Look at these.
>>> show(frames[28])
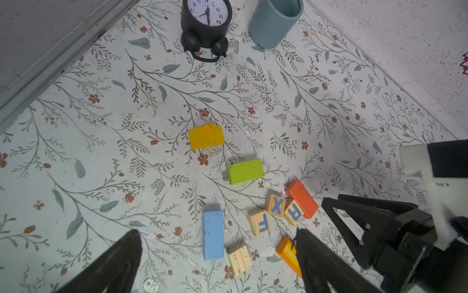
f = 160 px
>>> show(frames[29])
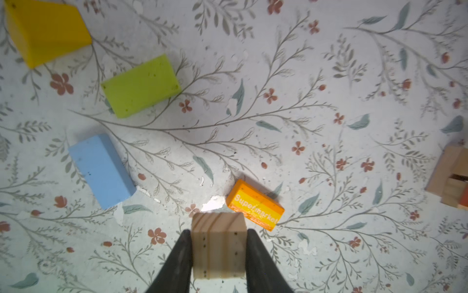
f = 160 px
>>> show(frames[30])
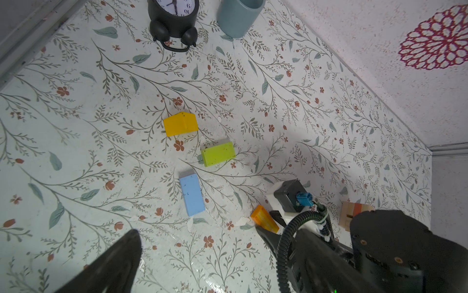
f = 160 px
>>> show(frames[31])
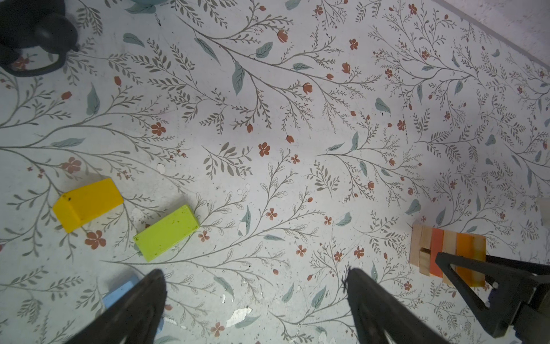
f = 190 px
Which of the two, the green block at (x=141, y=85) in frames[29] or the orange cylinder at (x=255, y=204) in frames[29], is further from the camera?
the orange cylinder
